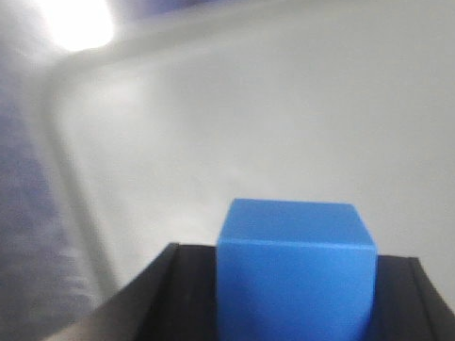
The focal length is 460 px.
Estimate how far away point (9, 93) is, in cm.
24.6
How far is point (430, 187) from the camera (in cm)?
27.4
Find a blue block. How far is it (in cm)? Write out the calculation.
Pixel: (297, 261)
Endpoints: (216, 290), (373, 294)
Span in the image = √((373 - 216)² + (294 - 290)²) = 157 px
Physical span ≈ 3.3 cm
Distance from the camera = focal length · physical span / span in the image = 460 · 3.3 / 157 = 9.7 cm
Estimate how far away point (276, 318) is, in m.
0.100
